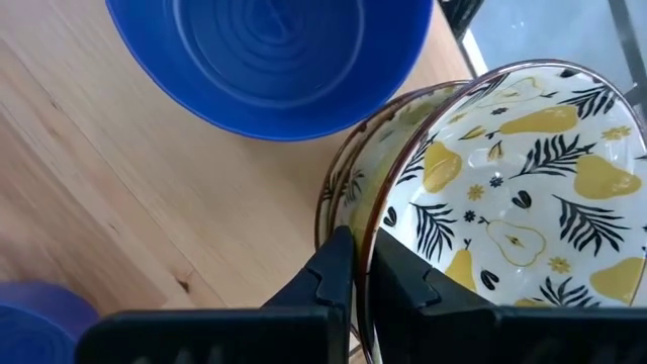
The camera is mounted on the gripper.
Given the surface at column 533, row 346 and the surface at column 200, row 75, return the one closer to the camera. The surface at column 533, row 346
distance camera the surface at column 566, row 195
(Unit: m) 0.144 m
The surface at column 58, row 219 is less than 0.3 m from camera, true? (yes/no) Yes
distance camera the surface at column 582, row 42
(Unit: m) 1.197 m
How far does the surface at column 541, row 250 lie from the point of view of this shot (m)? 0.149 m
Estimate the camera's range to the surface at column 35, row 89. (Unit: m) 0.189 m
